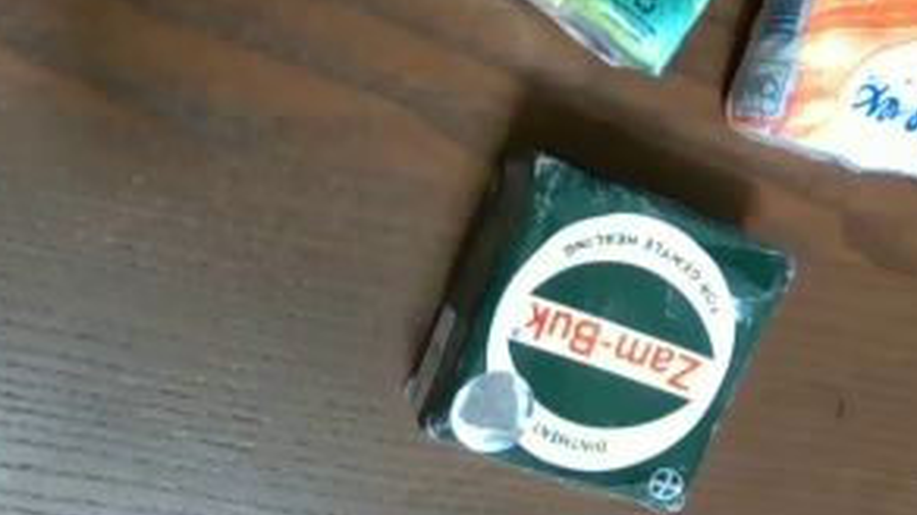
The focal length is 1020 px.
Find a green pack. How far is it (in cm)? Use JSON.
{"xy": [613, 296], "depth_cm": 20.6}
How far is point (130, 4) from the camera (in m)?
0.198
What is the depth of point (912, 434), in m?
0.266
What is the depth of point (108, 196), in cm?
20.5
